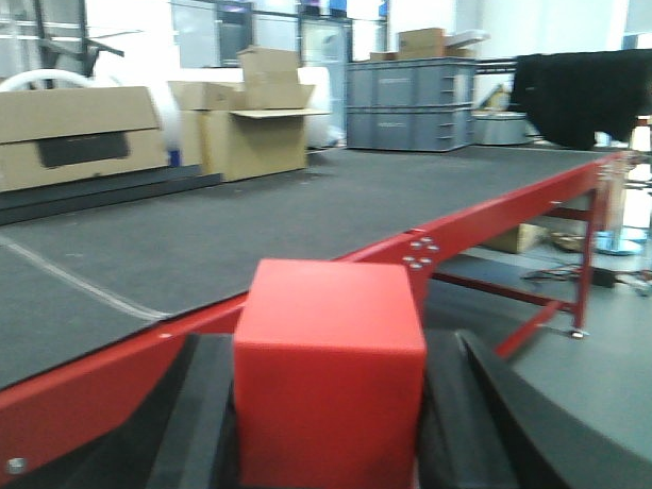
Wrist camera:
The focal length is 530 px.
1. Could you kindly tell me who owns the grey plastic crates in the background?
I'm sorry, but I can't tell who owns them from the photo.
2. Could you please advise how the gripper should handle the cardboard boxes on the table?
Grip them gently, as cardboard can crush or dent under too much pressure.
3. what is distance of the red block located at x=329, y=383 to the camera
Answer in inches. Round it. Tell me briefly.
Looks like 4 inches.
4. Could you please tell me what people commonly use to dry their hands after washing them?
A towel
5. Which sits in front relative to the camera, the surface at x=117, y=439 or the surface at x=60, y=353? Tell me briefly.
The surface at x=117, y=439 is in front.
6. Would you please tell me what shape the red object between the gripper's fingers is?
It is a box-like block with a flat top and slightly rounded corners.
